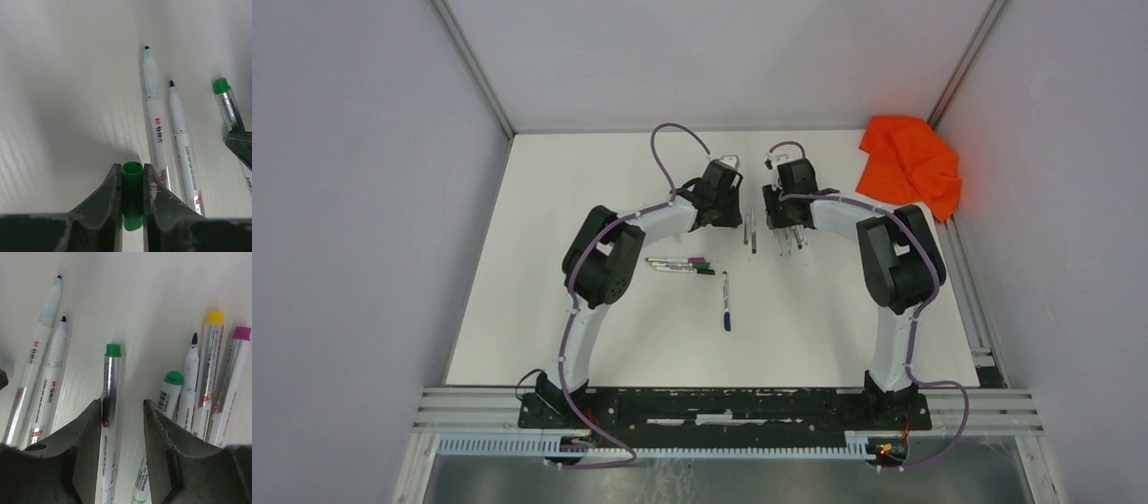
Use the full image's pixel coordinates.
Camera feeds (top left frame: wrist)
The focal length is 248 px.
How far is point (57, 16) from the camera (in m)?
0.125
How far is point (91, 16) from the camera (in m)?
0.130
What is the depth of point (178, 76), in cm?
15.3
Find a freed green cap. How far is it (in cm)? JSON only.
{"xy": [132, 200], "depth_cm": 13.0}
